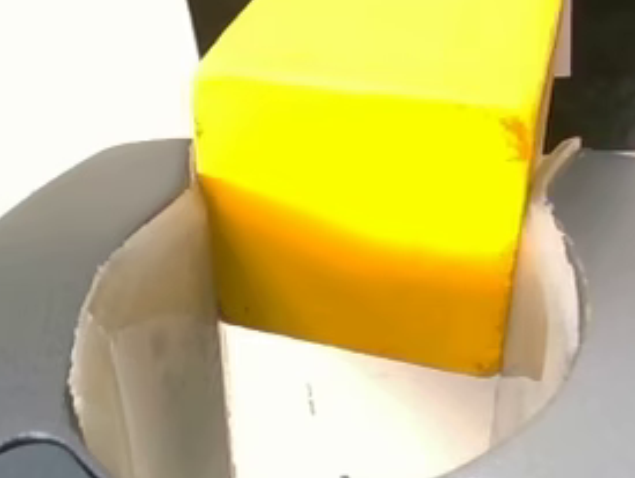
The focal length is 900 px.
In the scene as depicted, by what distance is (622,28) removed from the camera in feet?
0.61

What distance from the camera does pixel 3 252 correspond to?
93 mm

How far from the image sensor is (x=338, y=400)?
25.6 centimetres

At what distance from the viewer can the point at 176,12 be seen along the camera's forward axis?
199 millimetres

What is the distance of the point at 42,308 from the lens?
8.5 centimetres

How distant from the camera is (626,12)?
18.4 centimetres

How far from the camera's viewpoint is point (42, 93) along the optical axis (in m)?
0.22
